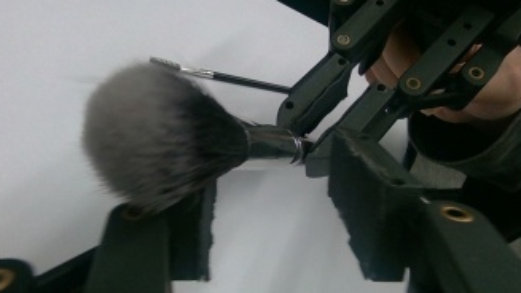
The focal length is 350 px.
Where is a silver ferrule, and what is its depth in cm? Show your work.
Location: (278, 150)
Endpoints: (275, 126), (275, 166)
Apparent span = 166 - 126 = 40 px
True span ≈ 1.3 cm
Depth = focal length * true span / apparent span = 350 * 1.3 / 40 = 11.4 cm
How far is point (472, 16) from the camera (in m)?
0.134
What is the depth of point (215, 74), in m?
0.316
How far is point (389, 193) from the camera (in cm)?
7.0
